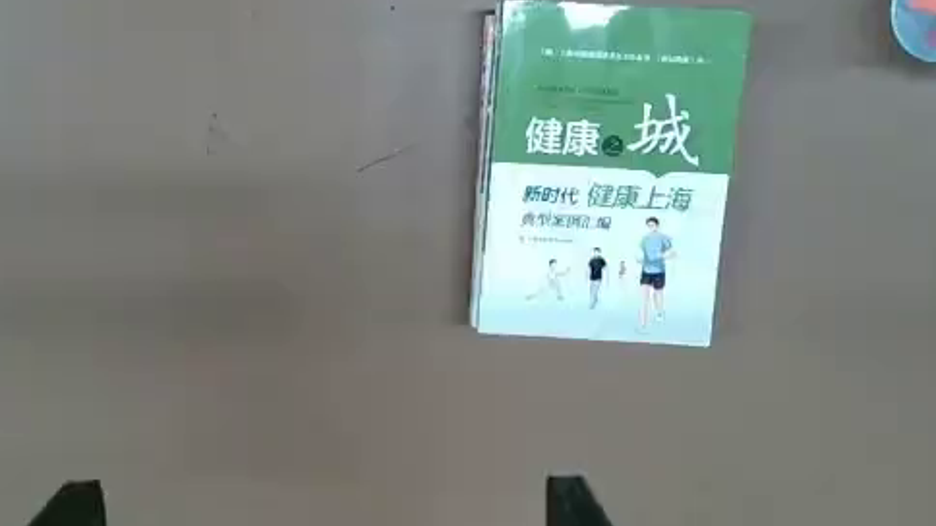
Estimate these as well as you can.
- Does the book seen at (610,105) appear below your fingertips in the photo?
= No
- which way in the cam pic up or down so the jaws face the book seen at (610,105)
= up
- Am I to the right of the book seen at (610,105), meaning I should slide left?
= No
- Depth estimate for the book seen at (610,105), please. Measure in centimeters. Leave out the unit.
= 53
